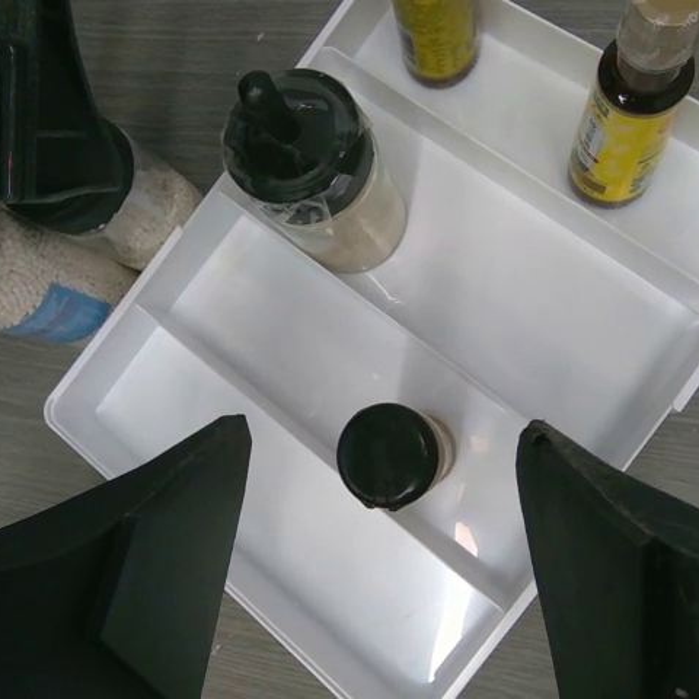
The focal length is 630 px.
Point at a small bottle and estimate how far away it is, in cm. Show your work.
Position in the image: (644, 80)
Endpoints: (595, 84), (676, 109)
Size in the image = √((676 − 595)² + (109 − 84)²) = 85 px
Real size ≈ 3.3 cm
Depth = focal length × real size ÷ size in the image = 630 × 3.3 ÷ 85 = 24.5 cm
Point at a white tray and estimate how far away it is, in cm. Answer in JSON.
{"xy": [549, 309], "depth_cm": 34.5}
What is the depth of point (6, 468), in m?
0.401
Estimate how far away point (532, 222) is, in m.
0.353
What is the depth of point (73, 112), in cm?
25.0
